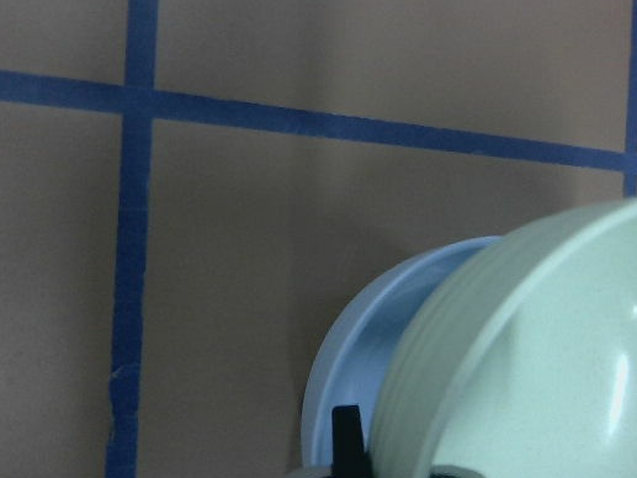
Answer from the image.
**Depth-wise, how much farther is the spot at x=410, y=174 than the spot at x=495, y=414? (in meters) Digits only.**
0.081

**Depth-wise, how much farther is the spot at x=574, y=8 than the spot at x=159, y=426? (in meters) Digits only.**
0.065

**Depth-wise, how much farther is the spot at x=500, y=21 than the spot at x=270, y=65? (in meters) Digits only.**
0.039

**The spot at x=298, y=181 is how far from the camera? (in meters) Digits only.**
0.223

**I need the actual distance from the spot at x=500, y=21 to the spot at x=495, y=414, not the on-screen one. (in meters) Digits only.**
0.179

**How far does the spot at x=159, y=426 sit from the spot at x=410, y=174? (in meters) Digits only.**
0.139

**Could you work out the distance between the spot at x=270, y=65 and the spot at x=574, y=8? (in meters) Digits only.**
0.158

